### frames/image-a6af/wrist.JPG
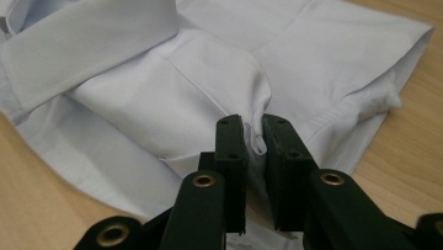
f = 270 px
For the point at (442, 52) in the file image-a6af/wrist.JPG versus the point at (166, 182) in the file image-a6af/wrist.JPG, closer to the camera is the point at (166, 182) in the file image-a6af/wrist.JPG.
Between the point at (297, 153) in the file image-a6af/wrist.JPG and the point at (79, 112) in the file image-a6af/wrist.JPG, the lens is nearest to the point at (297, 153) in the file image-a6af/wrist.JPG.
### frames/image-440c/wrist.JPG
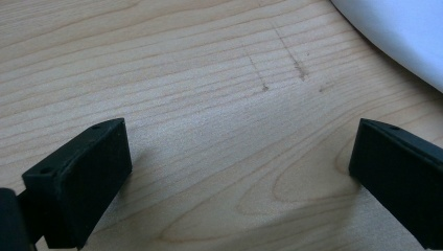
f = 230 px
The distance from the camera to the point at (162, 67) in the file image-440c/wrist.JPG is 118 mm.
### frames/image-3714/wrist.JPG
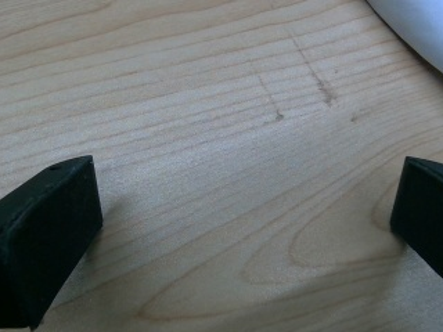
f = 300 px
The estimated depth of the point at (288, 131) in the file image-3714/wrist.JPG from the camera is 110 mm.
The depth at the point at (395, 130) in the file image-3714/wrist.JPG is 110 mm.
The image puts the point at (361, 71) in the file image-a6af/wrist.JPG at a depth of 201 mm.
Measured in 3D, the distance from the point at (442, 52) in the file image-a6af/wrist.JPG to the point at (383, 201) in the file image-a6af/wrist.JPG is 185 mm.
